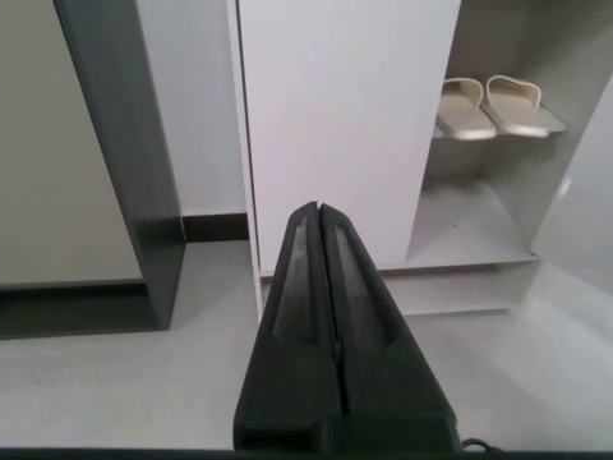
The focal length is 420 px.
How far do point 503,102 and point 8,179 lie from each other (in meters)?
0.689

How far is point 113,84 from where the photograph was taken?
52.3cm

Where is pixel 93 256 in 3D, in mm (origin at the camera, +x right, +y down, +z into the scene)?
(-311, 38, 602)

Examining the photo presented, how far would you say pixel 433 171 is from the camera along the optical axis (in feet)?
2.862

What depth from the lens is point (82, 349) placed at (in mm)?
707

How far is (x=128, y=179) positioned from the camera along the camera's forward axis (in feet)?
1.850

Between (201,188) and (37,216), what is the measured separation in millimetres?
334

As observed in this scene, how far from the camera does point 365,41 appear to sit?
0.454m

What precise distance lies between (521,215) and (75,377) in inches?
31.29

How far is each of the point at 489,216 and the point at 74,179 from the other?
67.2 centimetres

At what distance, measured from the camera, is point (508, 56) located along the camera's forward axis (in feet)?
2.457

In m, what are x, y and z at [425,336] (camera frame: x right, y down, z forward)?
(0.206, 0.186, 0.751)

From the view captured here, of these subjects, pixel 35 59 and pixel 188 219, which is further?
pixel 188 219

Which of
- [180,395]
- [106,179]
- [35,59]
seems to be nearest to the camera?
[35,59]

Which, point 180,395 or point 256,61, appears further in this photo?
point 180,395

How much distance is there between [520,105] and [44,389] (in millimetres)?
860

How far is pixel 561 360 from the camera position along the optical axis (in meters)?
0.728

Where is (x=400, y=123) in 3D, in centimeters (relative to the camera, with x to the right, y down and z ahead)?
(11.2, -12.9, 52.1)

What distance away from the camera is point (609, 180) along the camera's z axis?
56.8 cm

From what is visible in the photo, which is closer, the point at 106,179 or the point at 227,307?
the point at 106,179

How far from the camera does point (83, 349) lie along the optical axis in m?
0.707

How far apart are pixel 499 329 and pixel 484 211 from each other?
211 millimetres

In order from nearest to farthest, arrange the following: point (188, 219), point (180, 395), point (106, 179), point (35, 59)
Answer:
point (35, 59) → point (106, 179) → point (180, 395) → point (188, 219)
